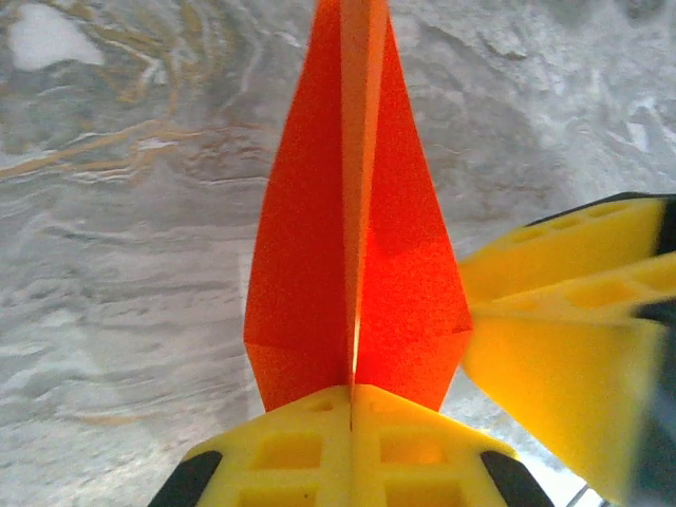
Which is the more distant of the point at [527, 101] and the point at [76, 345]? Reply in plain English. As for the point at [527, 101] and the point at [76, 345], the farther away is the point at [527, 101].
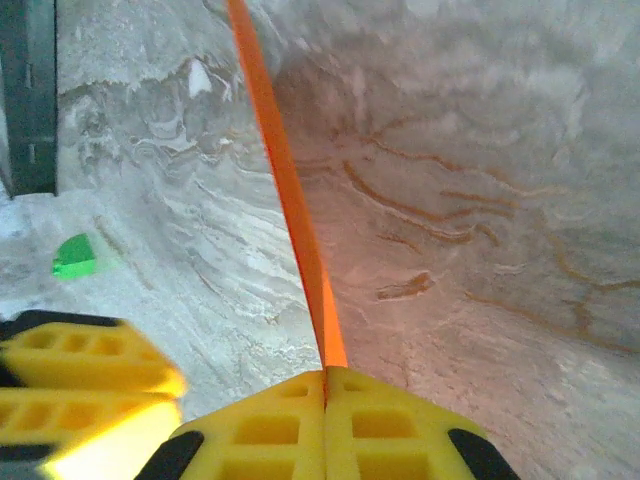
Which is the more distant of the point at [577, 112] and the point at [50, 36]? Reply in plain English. As for the point at [577, 112] and the point at [50, 36], the farther away is the point at [50, 36].
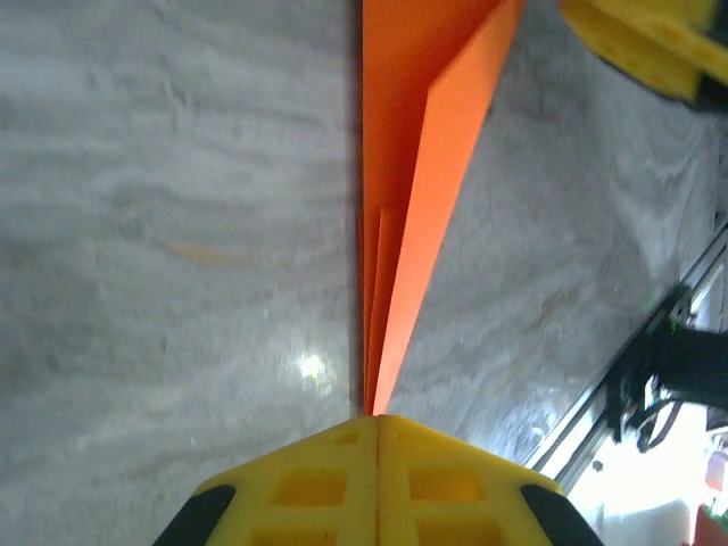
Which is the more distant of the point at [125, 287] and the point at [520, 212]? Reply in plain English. As for the point at [125, 287] and the point at [520, 212], the farther away is the point at [520, 212].
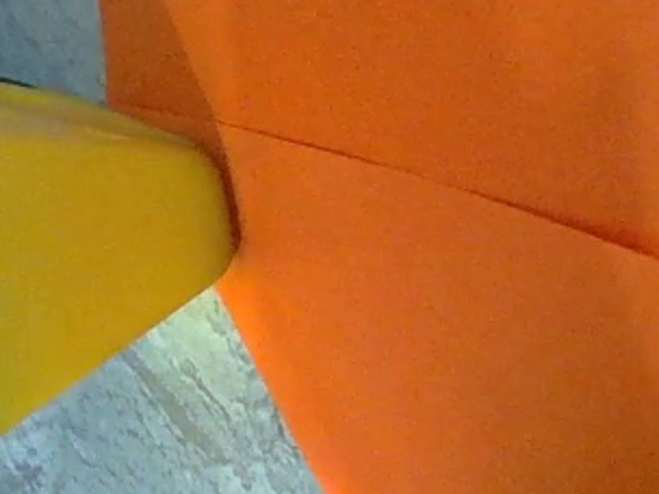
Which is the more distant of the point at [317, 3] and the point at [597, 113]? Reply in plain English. As for the point at [317, 3] and the point at [597, 113], the farther away is the point at [317, 3].
